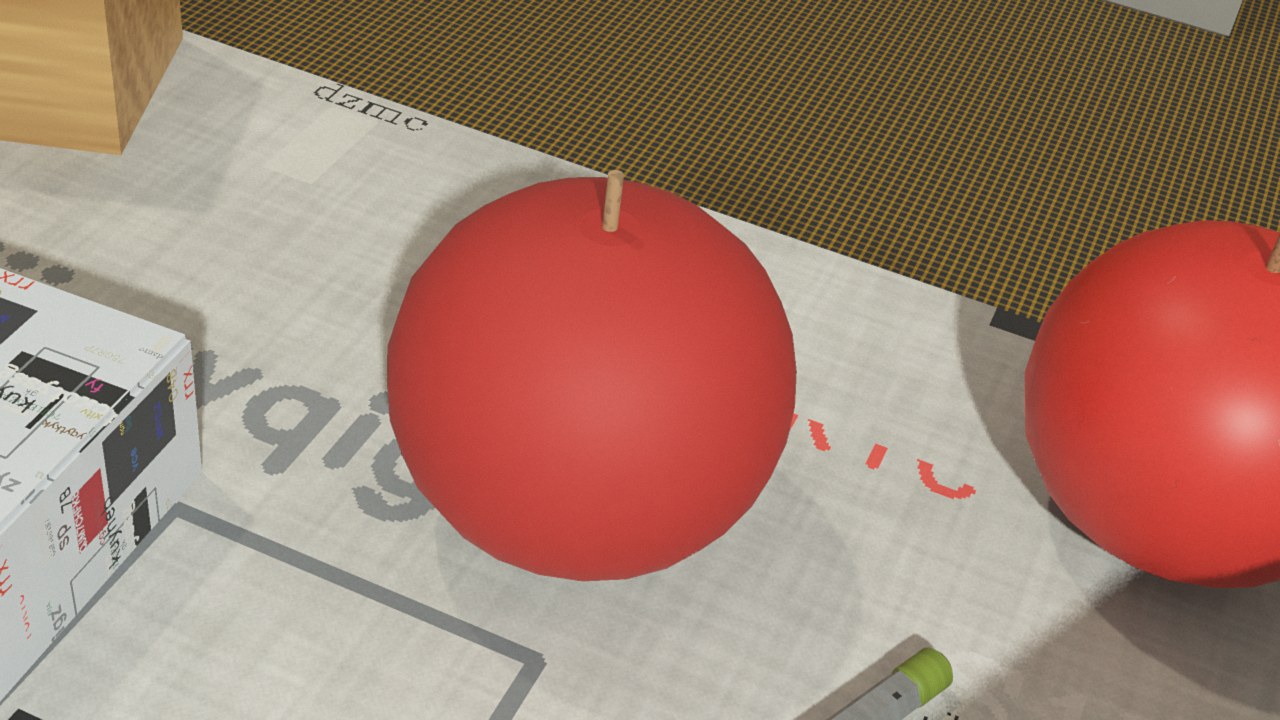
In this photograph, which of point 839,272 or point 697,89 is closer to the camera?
point 839,272

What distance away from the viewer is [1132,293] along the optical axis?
0.289 metres

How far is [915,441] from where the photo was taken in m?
0.337

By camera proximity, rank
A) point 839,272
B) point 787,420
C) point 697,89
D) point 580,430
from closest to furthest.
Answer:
point 580,430
point 787,420
point 839,272
point 697,89

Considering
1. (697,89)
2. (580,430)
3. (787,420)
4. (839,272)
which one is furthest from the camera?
(697,89)

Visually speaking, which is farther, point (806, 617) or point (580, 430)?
point (806, 617)

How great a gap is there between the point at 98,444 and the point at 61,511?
12mm

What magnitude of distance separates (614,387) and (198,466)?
92mm

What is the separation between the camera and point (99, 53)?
0.363 m

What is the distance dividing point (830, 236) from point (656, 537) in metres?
1.295

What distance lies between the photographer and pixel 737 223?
38.6 cm

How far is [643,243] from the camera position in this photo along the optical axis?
269 mm

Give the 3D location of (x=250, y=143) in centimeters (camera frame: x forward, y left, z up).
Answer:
(38.9, 9.0, 5.0)

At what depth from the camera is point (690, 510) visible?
0.883ft

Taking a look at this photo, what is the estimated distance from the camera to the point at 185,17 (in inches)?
67.41

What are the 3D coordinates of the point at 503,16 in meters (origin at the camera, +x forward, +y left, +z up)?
(1.781, 0.144, 0.361)

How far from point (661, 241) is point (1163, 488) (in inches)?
3.67

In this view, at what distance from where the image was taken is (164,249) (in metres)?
0.357

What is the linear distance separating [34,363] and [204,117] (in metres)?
0.129

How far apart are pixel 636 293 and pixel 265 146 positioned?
158mm

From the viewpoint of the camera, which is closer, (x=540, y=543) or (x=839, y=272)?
(x=540, y=543)

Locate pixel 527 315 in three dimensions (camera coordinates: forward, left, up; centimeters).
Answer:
(26.0, 1.7, 0.7)

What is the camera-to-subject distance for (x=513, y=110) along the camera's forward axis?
5.405ft
